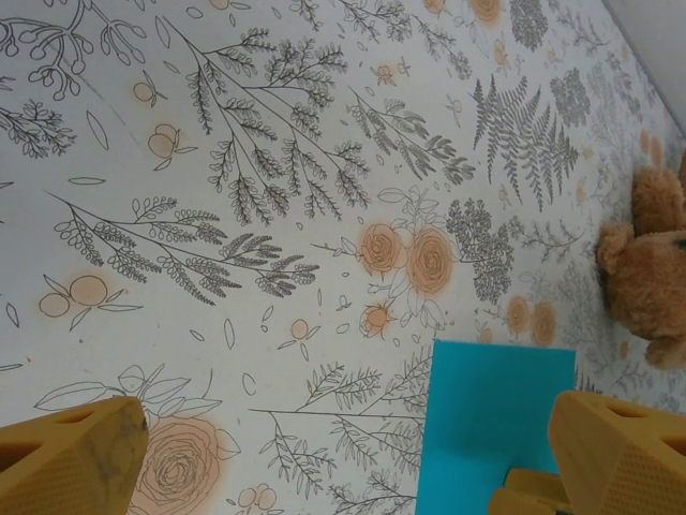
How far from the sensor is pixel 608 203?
16.48 inches

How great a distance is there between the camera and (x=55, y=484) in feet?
0.220

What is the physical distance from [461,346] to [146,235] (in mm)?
203

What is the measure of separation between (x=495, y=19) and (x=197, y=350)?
29.8 centimetres

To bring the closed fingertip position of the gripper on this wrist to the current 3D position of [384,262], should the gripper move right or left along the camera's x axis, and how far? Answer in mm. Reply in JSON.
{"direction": "right", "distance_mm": 23}

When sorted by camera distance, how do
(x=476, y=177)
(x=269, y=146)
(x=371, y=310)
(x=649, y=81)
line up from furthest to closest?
(x=649, y=81) > (x=476, y=177) > (x=371, y=310) > (x=269, y=146)

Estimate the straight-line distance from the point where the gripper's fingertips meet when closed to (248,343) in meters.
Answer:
0.101

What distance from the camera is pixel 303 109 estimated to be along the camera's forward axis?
7.98 inches

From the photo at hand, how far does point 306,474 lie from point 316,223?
12.2 centimetres

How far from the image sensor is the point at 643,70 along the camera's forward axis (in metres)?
0.481

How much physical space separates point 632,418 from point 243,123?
0.168 m

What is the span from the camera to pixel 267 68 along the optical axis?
191mm

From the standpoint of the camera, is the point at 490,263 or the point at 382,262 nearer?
the point at 382,262

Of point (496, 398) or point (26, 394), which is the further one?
point (496, 398)

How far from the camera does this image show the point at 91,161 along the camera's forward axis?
0.489 feet

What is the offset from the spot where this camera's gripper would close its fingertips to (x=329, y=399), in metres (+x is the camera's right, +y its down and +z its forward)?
(-0.006, 0.036, 0.118)

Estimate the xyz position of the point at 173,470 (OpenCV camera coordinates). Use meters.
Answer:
(-0.065, 0.084, 0.166)

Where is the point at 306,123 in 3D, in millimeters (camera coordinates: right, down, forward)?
(-16, -64, 204)

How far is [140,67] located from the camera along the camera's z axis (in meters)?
0.159

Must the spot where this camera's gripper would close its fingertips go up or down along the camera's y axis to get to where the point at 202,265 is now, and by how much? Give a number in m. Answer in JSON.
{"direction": "up", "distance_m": 0.032}

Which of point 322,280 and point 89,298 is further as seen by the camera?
point 322,280

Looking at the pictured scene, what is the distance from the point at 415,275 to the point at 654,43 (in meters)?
0.479

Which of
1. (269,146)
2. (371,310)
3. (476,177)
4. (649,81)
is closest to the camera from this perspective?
(269,146)

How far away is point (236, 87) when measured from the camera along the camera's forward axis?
0.182 m

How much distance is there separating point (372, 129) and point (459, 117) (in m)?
0.078

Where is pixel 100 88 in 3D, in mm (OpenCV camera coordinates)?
(-86, -61, 151)

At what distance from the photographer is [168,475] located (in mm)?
164
